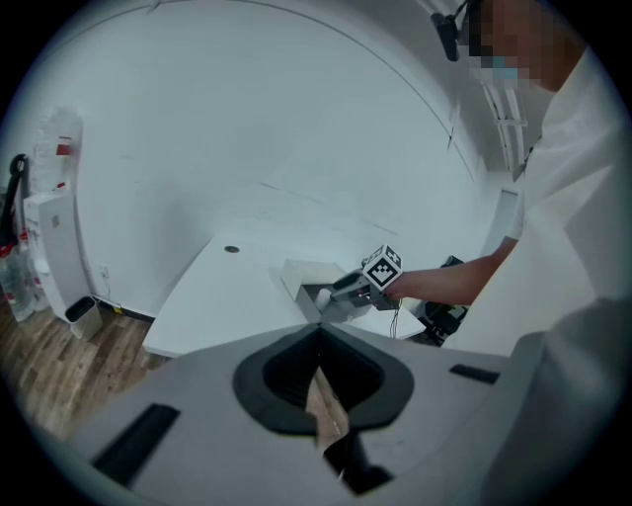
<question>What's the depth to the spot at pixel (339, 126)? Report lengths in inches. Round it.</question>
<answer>25</answer>
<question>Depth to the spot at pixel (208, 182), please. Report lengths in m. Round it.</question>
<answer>0.54</answer>
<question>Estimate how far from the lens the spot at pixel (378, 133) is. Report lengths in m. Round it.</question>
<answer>0.69</answer>
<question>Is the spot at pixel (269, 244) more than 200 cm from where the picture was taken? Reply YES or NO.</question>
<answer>NO</answer>
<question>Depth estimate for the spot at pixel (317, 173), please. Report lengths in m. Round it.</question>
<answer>0.69</answer>
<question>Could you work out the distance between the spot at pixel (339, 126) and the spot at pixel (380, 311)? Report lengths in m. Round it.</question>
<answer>0.90</answer>
